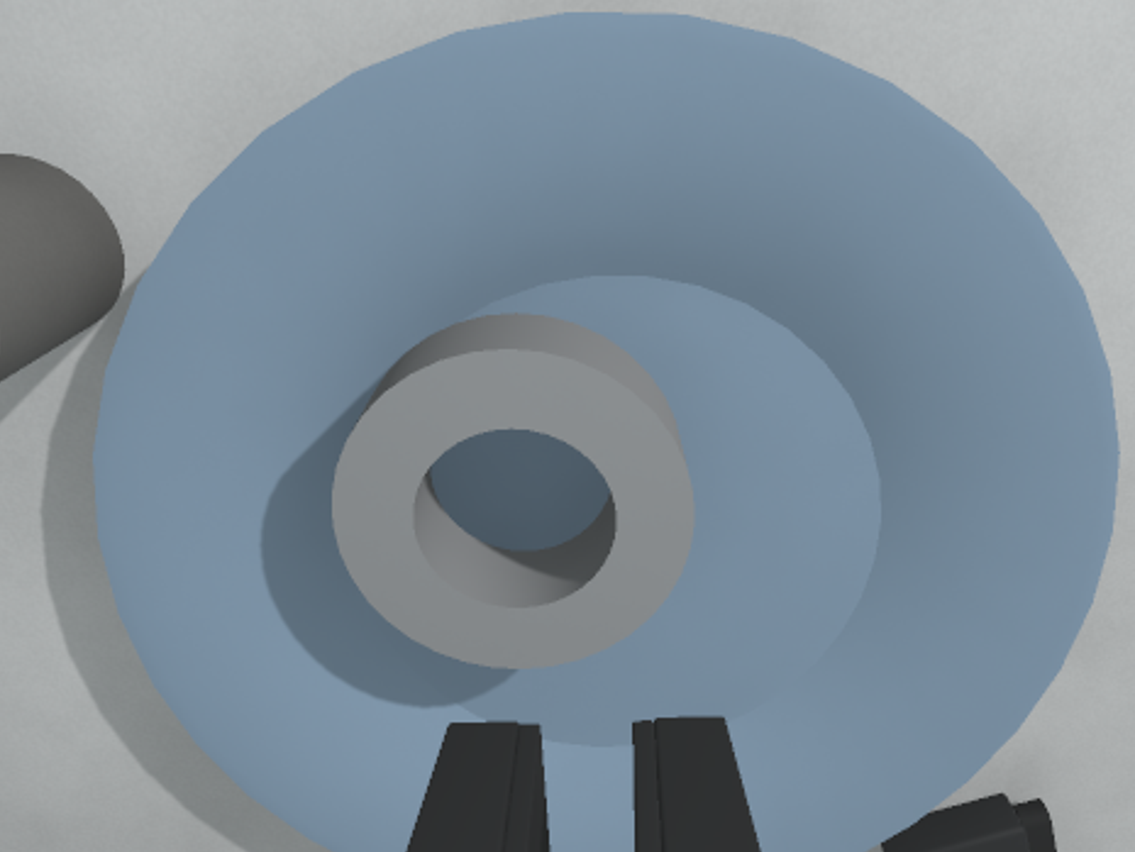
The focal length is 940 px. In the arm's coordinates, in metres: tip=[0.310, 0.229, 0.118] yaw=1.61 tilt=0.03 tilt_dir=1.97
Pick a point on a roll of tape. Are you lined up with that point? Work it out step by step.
Roll of tape: at (472, 574)
Where the gripper would land: (587, 515)
Error right in the image ≈ -0.020 m
Error up in the image ≈ -0.004 m
Image right, in the arm's axes = (cos(yaw), sin(yaw)) = (cos(1.61), sin(1.61)) = (-0.039, 0.999)
Image up, in the arm's axes = (-sin(yaw), cos(yaw)) = (-0.999, -0.039)
Move = error right × image right + error up × image up = -0.020 × (-0.039, 0.999) + (-0.004) × (-0.999, -0.039) = (0.005, -0.020) m
Goal = tip + move = (0.310, 0.229) + (0.005, -0.020) = (0.315, 0.209) m
Length of the move = √(0.005² + (-0.020)²) = 0.021 m
Lined up (within 0.02 m)? 0.021 ≥ 0.02, so no
